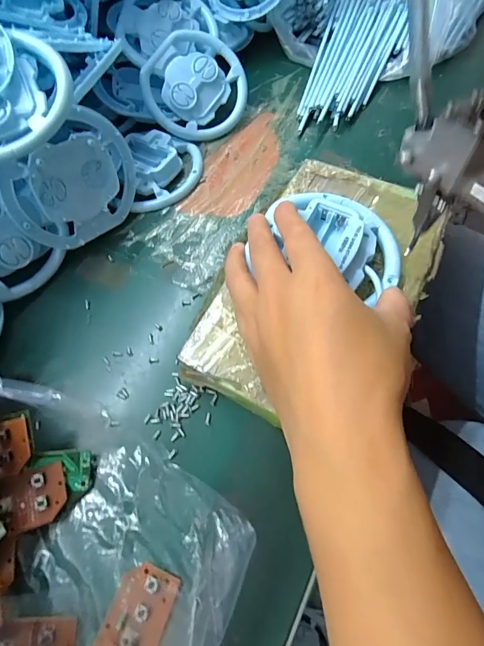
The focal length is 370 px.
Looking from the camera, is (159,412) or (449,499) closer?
(159,412)

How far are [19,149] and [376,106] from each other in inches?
13.17

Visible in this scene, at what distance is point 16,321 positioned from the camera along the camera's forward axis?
28.3 centimetres

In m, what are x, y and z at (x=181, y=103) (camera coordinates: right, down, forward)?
(-0.060, -0.216, 0.337)

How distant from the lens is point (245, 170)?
1.114 feet

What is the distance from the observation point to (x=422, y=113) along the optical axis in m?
0.161

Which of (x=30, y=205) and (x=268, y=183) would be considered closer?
(x=30, y=205)

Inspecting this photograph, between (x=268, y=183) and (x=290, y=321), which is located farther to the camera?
(x=268, y=183)

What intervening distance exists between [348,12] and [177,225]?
345mm

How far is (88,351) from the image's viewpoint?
0.271m

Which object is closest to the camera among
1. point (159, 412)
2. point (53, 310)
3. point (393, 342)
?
point (393, 342)

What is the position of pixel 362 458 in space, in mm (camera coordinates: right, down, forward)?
(43, 48, 145)

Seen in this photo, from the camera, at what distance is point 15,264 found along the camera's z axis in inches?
10.58

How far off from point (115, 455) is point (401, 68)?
1.471 ft

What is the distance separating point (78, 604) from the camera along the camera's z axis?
0.210 meters

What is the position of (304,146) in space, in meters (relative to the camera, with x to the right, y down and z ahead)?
(0.060, -0.175, 0.347)

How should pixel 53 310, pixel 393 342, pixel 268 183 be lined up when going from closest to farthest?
pixel 393 342 < pixel 53 310 < pixel 268 183

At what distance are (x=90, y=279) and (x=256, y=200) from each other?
15.5cm

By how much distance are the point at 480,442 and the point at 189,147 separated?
0.392 m

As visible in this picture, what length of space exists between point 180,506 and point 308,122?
351mm

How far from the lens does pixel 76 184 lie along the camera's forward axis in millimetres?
277

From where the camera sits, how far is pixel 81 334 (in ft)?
0.908

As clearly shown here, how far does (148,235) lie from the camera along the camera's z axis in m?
0.310
